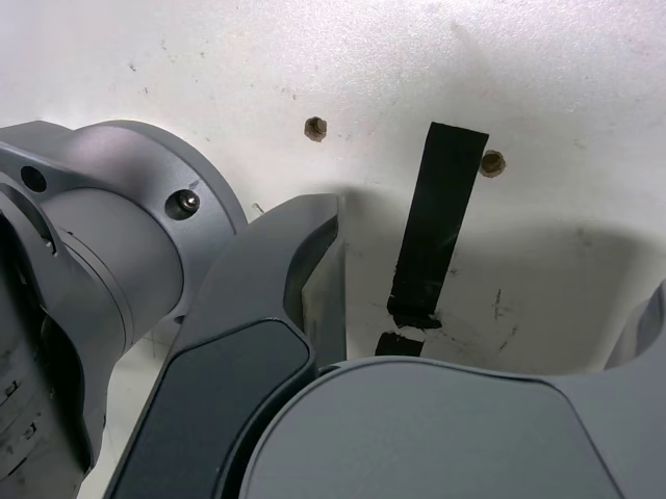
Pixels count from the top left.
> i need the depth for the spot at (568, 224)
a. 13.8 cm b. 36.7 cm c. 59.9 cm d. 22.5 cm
a. 13.8 cm
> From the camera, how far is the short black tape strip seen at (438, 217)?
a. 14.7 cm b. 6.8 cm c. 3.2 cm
a. 14.7 cm
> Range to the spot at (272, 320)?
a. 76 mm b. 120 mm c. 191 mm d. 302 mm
a. 76 mm
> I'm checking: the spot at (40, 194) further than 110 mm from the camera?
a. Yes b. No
a. Yes
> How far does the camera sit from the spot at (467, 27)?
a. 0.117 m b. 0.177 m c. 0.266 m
a. 0.117 m
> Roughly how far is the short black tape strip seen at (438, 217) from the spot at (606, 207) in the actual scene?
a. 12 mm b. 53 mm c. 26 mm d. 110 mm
b. 53 mm
